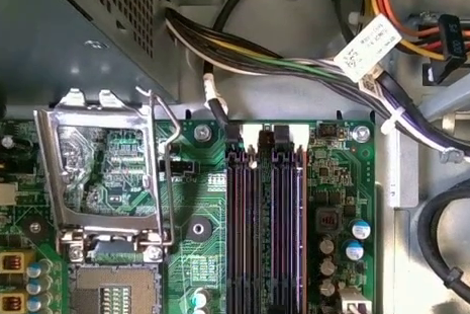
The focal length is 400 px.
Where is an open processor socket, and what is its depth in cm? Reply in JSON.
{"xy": [115, 304], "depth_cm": 18.2}
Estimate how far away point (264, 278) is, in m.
0.178
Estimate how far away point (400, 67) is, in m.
0.190
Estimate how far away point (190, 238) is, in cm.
18.3
